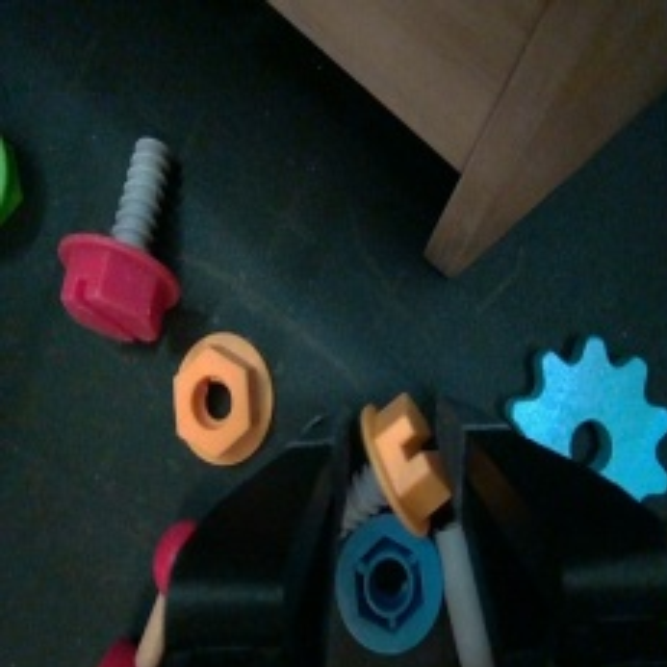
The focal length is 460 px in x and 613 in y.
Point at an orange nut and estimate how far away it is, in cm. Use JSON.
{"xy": [197, 371], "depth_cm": 11.9}
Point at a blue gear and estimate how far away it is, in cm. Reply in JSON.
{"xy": [590, 388], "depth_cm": 13.1}
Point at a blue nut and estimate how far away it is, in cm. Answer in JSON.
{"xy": [388, 581], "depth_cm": 12.6}
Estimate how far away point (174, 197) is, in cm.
12.9
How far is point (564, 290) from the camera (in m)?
0.132
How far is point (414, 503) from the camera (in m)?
0.115
